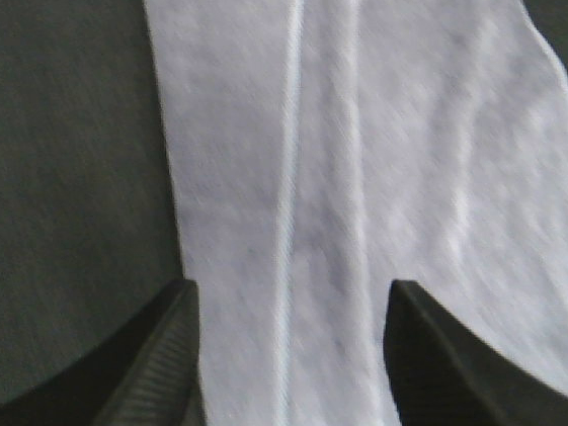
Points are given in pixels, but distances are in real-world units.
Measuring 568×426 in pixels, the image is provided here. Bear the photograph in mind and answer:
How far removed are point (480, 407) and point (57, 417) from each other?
0.056m

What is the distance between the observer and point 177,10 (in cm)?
26.3

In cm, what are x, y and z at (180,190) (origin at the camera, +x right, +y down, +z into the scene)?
(-5.2, -1.1, 25.3)

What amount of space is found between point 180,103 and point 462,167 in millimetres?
161

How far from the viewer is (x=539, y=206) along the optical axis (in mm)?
292

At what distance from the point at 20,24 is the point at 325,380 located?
23.2 centimetres

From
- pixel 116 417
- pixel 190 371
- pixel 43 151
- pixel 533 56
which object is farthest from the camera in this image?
pixel 533 56

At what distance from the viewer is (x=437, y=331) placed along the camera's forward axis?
93 mm

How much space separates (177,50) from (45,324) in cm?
14.8

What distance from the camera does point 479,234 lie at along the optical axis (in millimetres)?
282

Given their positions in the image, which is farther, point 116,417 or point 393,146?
point 393,146

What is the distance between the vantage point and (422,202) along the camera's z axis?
277mm

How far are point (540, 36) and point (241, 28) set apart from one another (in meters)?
0.190

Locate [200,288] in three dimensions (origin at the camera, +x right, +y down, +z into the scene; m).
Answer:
(-0.041, 0.037, 0.249)

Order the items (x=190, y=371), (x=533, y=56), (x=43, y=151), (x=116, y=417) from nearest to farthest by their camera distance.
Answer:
1. (x=116, y=417)
2. (x=190, y=371)
3. (x=43, y=151)
4. (x=533, y=56)

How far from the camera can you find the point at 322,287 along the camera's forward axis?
0.262 meters

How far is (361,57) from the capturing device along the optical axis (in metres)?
0.280

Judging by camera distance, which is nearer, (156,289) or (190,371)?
(190,371)

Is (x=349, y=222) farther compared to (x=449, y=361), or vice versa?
(x=349, y=222)

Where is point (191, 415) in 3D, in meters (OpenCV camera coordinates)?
(-0.043, 0.095, 0.243)

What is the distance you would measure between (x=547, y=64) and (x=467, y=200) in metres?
0.109

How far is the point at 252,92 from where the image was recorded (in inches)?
10.48

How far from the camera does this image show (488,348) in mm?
88
